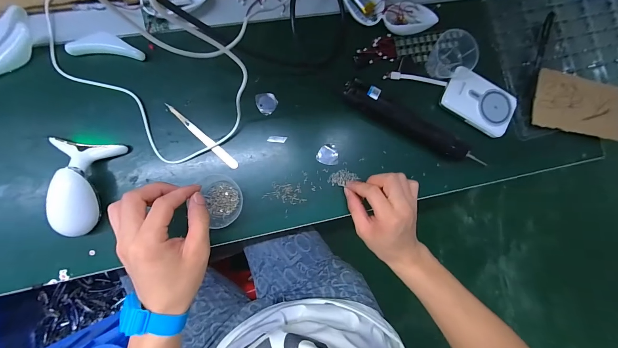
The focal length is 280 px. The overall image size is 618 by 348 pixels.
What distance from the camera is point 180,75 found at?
40.1 centimetres

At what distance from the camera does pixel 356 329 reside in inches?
17.58

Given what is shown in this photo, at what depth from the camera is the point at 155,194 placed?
298 mm

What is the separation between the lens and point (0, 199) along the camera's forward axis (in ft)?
1.153

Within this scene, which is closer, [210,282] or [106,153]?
[106,153]

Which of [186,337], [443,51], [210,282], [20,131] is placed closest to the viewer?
[20,131]

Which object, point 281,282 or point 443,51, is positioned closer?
point 443,51

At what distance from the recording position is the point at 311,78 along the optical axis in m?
0.412

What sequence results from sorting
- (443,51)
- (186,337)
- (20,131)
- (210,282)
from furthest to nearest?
(210,282), (186,337), (443,51), (20,131)

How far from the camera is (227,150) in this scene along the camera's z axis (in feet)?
1.291

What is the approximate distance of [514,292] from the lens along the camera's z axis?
1.261 m

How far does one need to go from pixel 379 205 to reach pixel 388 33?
0.859ft

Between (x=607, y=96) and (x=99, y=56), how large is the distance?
783mm

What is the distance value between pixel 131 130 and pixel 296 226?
255 mm

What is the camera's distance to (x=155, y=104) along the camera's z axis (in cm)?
38.7

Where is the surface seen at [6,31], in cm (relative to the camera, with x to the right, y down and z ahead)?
(-36.1, -17.0, 34.0)

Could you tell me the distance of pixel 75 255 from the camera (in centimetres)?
35.5

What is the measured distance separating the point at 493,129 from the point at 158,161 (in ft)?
1.601

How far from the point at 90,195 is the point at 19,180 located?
101 millimetres

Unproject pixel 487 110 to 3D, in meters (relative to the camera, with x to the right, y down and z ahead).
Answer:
(0.271, -0.097, 0.433)

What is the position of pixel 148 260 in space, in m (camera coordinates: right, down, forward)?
(-0.148, 0.079, 0.262)

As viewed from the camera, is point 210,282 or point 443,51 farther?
point 210,282
